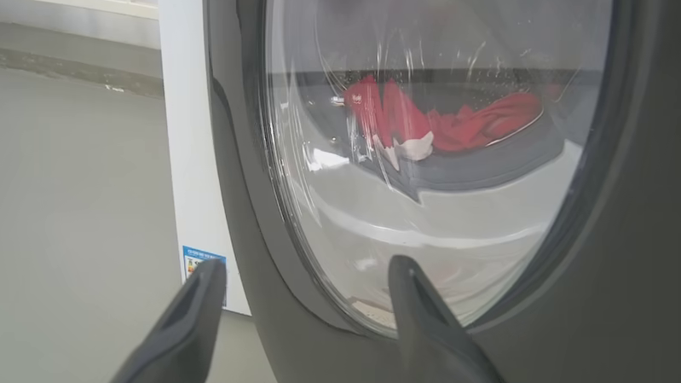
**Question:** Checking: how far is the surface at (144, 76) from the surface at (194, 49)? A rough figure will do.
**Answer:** 77cm

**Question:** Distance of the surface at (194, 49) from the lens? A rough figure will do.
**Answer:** 42cm

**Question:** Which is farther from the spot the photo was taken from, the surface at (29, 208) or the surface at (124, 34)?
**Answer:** the surface at (124, 34)

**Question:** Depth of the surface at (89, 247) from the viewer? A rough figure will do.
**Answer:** 74cm

